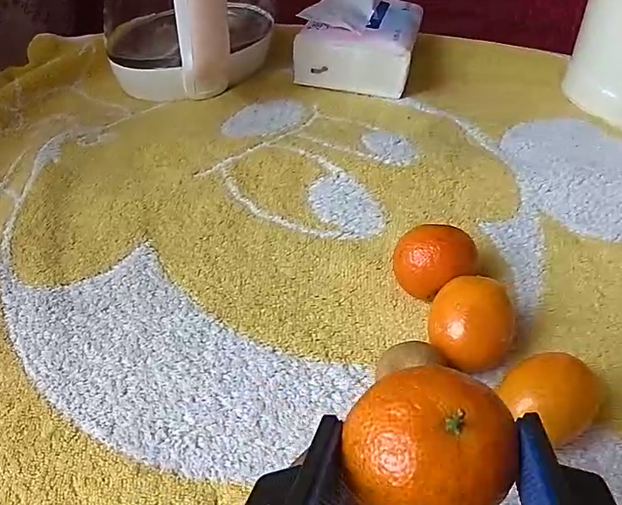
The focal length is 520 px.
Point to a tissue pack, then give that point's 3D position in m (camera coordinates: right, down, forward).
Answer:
(361, 37), at (0.033, -0.169, 0.384)

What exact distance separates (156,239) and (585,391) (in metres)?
0.227

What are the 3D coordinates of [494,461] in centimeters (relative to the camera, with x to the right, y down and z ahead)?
(3.6, 4.3, 9.5)

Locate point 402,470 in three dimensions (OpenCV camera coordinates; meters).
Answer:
(0.017, 0.043, 0.095)

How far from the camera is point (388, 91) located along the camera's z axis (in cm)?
40.3

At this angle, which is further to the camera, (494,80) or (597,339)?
(494,80)

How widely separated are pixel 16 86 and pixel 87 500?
1.217 feet

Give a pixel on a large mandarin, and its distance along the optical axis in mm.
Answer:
(430, 450), 95 mm

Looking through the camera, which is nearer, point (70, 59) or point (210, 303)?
point (210, 303)

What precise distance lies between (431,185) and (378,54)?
5.47 inches

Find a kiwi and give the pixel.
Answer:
(407, 356)

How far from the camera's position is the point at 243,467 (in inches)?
7.33

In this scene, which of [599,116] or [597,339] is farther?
[599,116]

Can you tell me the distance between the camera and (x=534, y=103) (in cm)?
41.5

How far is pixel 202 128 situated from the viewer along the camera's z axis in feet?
1.189

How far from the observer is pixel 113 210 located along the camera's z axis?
0.976 ft

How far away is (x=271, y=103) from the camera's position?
0.394 metres

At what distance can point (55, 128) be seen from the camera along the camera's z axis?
0.365 m

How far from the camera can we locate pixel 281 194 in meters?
0.308

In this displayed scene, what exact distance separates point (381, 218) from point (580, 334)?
12.6 centimetres
